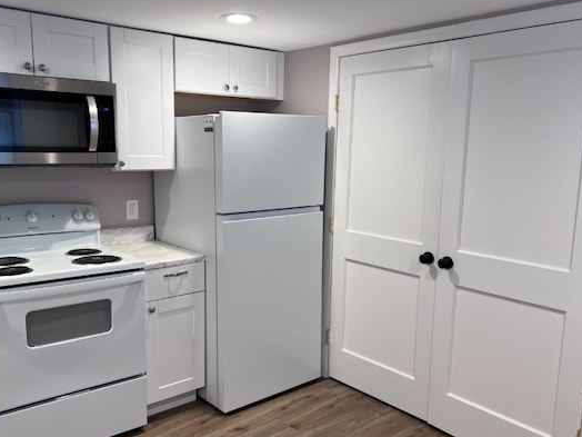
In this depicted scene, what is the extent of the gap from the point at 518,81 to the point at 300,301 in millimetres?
1643

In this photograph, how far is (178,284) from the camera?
9.21 ft

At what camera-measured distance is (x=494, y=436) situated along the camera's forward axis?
2551 millimetres

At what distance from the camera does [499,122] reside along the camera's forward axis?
96.1 inches

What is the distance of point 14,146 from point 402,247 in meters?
1.99

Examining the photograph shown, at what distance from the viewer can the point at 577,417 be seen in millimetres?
2266

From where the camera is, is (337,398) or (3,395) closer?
(3,395)

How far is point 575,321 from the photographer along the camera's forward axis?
2.24 m

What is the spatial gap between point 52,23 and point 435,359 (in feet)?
8.30

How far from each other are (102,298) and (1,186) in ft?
2.77

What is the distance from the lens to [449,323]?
2701 millimetres

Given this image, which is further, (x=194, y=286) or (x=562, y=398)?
(x=194, y=286)

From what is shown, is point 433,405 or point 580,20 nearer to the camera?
point 580,20

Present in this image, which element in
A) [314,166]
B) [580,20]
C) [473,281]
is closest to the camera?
[580,20]

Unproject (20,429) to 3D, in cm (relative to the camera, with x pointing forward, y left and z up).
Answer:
(226, 119, -93)

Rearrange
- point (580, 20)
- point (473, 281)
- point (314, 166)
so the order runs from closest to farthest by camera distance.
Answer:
point (580, 20) < point (473, 281) < point (314, 166)

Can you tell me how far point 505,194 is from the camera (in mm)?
2444

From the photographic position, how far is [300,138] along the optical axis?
3.00 metres

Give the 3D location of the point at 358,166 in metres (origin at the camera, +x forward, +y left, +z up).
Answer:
(3.07, -0.39, 0.30)

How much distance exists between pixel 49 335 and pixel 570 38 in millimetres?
2541

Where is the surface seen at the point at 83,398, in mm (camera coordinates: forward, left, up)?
(2425, 971, -843)

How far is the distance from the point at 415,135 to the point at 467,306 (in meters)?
0.91

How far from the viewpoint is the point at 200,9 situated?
2395mm
